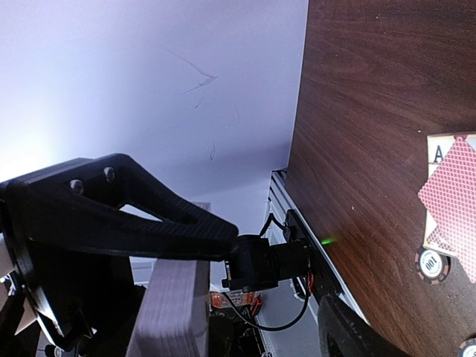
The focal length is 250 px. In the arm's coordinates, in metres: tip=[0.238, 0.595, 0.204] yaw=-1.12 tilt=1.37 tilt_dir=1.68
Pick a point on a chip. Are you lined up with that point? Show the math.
Chip: pixel (432, 265)
Where the gripper would land if lowered vertically: (245, 311)
Offset right in the picture ≈ -0.041 m (measured in the arm's xy plane; from this camera angle, the point appears right of the landing spot)
Offset up in the picture ≈ -0.034 m (measured in the arm's xy plane; from this camera angle, the point appears above the landing spot)
Picture right, in the arm's axes = (cos(yaw), sin(yaw)) = (cos(-1.12), sin(-1.12)) = (0.436, -0.900)
Picture up, in the arm's axes = (-sin(yaw), cos(yaw)) = (0.900, 0.436)
Move = offset right × picture right + offset up × picture up = -0.041 × (0.436, -0.900) + (-0.034) × (0.900, 0.436) = (-0.048, 0.022) m
New position = tip + move = (0.238, 0.595) + (-0.048, 0.022) = (0.190, 0.617) m
Distance to move = √((-0.048)² + 0.022²) = 0.053 m
Lined up (within 0.02 m)? 0.053 ≥ 0.02, so no
